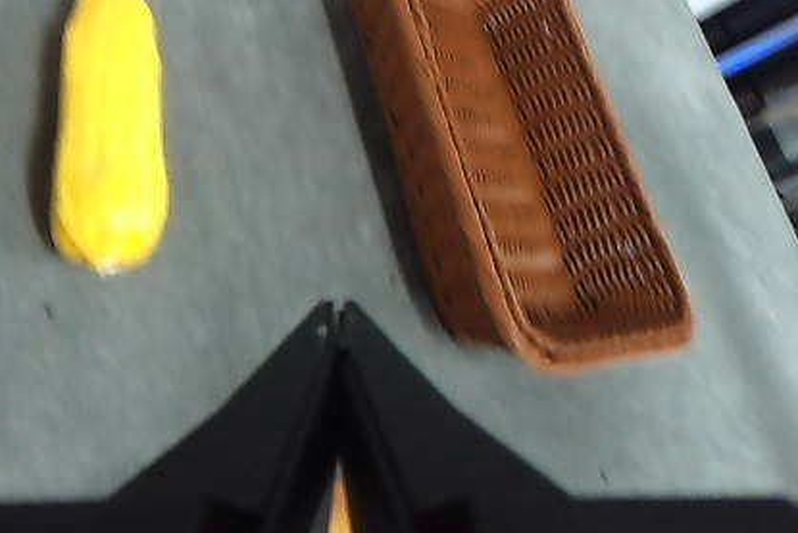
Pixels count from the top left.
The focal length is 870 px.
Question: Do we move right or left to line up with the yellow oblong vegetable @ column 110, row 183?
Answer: Left

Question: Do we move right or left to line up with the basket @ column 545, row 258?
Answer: Right

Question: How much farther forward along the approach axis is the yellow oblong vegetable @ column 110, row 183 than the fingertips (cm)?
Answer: ~17.8 cm

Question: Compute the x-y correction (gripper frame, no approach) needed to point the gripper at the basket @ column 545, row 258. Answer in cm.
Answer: Right 13.2 cm / down 18.2 cm

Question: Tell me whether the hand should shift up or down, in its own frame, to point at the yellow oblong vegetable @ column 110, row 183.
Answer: Down

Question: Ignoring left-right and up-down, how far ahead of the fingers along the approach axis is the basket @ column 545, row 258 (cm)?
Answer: ~37.9 cm

